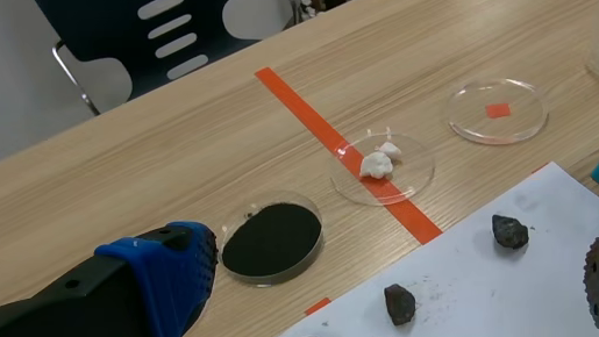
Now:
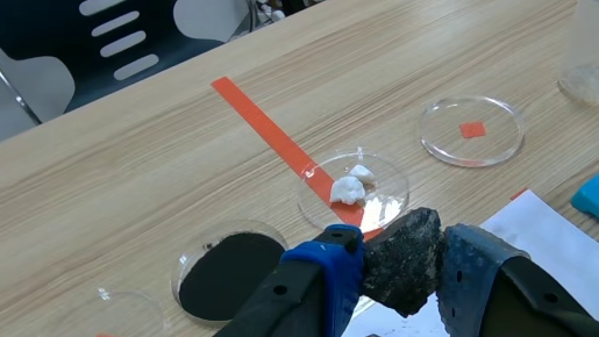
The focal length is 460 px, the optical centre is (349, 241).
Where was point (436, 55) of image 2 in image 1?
[467, 42]
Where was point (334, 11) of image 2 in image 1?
[370, 4]
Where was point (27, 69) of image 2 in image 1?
[91, 69]
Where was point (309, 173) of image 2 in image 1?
[342, 151]
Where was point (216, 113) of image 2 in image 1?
[259, 99]
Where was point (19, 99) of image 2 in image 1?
[84, 96]
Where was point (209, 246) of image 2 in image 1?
[250, 215]
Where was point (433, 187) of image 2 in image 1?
[458, 163]
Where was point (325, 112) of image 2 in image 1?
[358, 96]
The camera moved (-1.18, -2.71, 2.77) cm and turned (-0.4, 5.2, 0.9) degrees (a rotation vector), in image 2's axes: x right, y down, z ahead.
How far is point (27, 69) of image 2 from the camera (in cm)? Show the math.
In image 1: (91, 69)
Lens distortion: small
Corrected for the turn = (91, 69) rotated by (0.4, -5.2, -0.9) degrees = (29, 60)
Parallax in y = 60 - 69 = -9 px, too small to triangulate
Estimated depth ~ 108.4 cm
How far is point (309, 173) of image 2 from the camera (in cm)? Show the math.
In image 1: (342, 151)
Lens distortion: small
Corrected for the turn = (342, 151) rotated by (0.4, -5.2, -0.9) degrees = (299, 148)
Parallax in y = 148 - 173 = -25 px
Pixels from centre = 148 - 241 = -93 px
Depth = (focal length * move down - pixels from centre * move ahead) / parallax = (460 * (-2.71) - (-93) * 2.77) / (-25) = (-1246.6 - (-257.61)) / (-25) = -988.99 / (-25) = 39.6 cm
